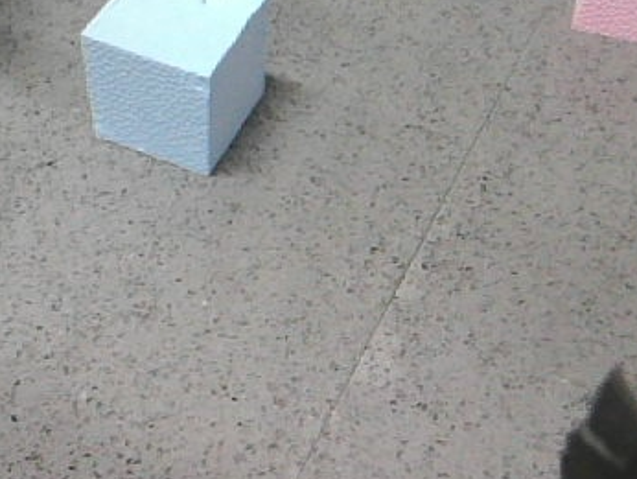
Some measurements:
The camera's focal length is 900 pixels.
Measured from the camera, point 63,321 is 351 mm away.
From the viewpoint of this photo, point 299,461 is 325 mm away.
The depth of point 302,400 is 340 mm.
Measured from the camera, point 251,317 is 361 mm away.
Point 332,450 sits 328 mm from the camera.
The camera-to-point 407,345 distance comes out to 360 mm.
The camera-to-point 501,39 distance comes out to 482 mm.
